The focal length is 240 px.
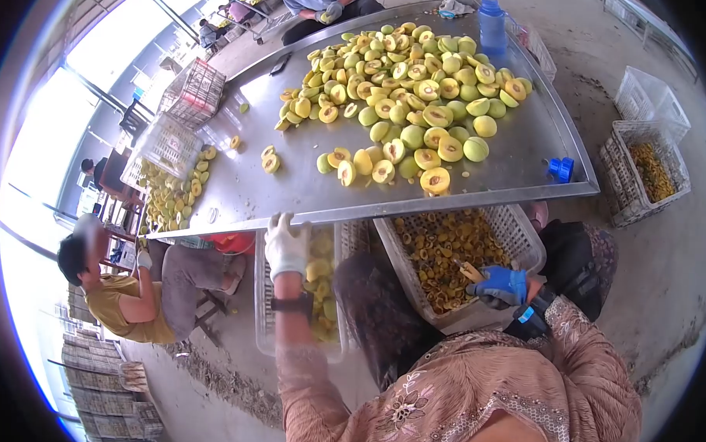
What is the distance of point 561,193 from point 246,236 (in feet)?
3.797

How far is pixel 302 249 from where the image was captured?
0.417 m

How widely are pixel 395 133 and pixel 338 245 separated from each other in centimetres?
36.0

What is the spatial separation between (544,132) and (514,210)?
221 mm

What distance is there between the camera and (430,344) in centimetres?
40.8

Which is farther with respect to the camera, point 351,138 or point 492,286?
point 351,138

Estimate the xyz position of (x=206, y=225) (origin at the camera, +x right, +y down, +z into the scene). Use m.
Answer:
(-0.563, 0.021, 0.797)

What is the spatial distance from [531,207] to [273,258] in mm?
787

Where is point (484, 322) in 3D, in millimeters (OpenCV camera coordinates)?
(445, 349, 672)

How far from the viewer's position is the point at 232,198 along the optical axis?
2.581ft

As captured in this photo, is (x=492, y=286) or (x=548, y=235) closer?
(x=492, y=286)

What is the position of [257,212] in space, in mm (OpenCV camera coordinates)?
(-300, -27, 708)

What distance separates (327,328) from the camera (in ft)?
2.805

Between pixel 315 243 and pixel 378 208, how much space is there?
472 millimetres

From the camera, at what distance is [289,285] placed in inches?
15.30

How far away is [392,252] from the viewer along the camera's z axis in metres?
0.591

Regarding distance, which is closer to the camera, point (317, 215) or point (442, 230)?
point (317, 215)

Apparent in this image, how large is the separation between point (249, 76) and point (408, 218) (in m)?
1.235

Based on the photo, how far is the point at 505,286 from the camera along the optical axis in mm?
352

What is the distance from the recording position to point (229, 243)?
3.291ft

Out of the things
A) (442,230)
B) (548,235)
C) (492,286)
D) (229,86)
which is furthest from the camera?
(229,86)

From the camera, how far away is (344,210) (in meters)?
0.515

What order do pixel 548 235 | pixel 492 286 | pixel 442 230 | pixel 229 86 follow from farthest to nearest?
pixel 229 86 → pixel 442 230 → pixel 548 235 → pixel 492 286
